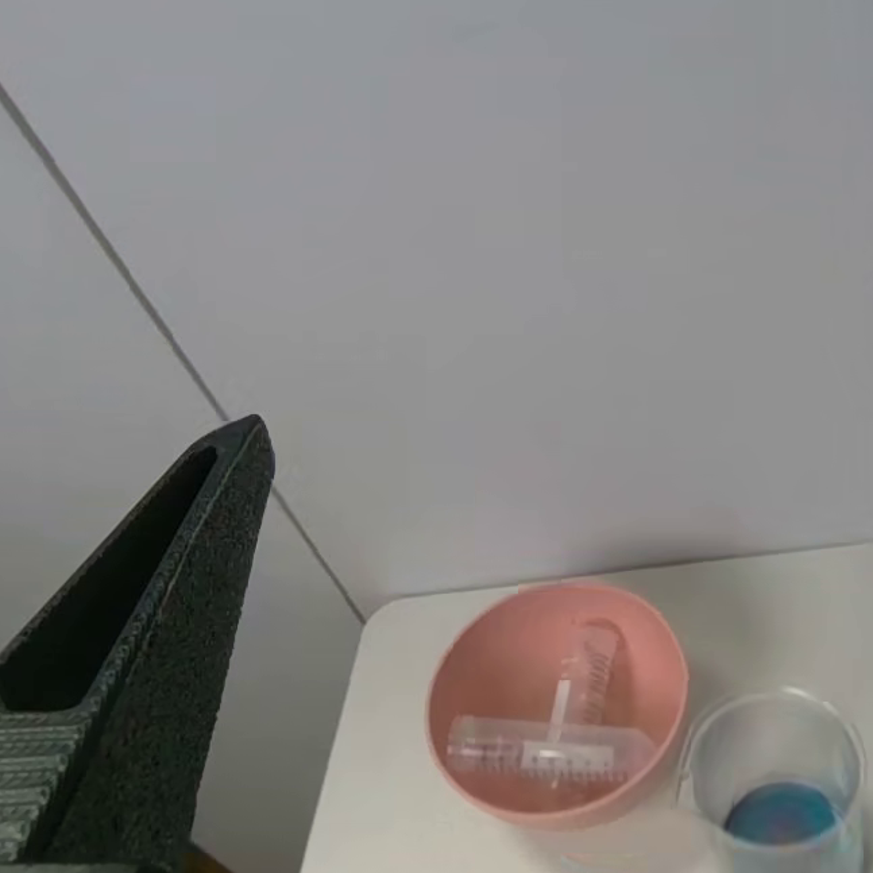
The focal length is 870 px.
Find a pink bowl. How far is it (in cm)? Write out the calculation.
Position in the image: (498, 672)
Endpoints: (428, 706), (684, 706)
Apparent span = 684 - 428 = 256 px
Real span ≈ 14.6 cm
Depth = focal length * real span / apparent span = 870 * 14.6 / 256 = 49.6 cm
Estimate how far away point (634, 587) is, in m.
0.614
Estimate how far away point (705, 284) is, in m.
0.457
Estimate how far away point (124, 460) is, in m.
0.574
